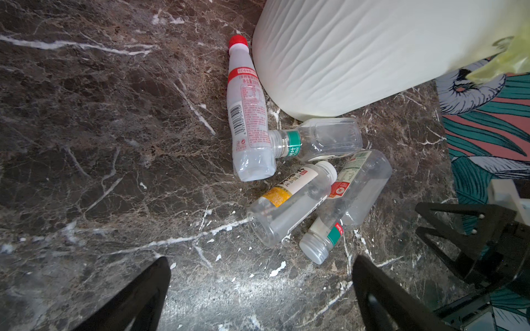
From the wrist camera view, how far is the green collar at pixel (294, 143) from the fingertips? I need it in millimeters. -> 199
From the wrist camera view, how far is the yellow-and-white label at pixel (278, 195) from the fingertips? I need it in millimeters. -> 149
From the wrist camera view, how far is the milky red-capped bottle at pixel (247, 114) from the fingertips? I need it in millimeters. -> 175
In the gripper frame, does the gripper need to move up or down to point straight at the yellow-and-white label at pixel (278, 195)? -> down
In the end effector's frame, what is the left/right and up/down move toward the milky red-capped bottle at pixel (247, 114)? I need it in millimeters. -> left 16, then up 30
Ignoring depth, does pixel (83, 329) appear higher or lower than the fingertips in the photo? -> lower
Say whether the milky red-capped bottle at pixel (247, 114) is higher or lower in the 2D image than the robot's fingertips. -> higher
